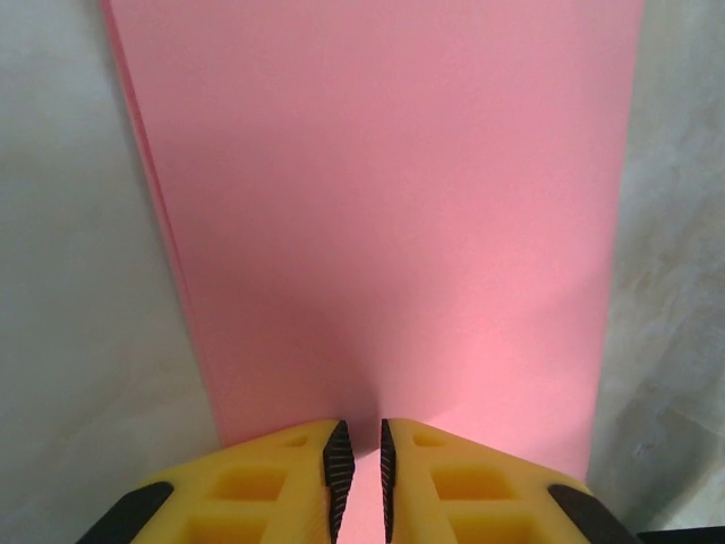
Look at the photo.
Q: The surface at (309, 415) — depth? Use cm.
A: 8.9
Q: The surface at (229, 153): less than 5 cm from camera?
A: nope
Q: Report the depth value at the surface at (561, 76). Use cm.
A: 9.8
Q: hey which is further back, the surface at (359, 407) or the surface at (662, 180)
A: surface at (662, 180)
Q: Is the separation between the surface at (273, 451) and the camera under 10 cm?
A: yep
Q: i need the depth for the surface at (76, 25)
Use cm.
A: 5.7
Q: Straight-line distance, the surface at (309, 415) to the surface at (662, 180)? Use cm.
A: 11.8
